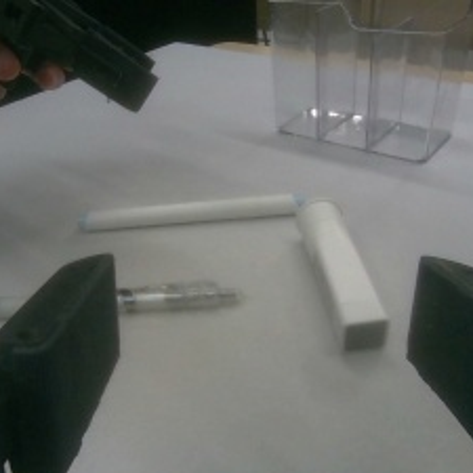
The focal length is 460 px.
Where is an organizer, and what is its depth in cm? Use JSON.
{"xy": [368, 55], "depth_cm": 29.8}
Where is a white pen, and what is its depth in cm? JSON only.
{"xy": [177, 295], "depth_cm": 24.3}
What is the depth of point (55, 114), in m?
0.489
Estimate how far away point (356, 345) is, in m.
0.197
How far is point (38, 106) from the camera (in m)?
0.516
